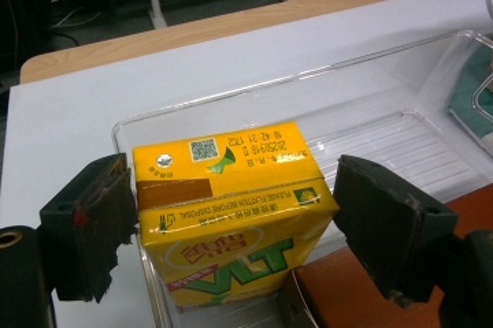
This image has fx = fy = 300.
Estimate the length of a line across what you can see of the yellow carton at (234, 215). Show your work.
Physical size: about 5.4 cm
Endpoints: (141, 231), (333, 200)
Size in pixels = sqrt((333 - 141)^2 + (231 - 200)^2) = 194 px
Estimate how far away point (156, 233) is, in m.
0.086
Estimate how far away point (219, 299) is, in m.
0.166
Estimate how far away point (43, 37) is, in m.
1.358
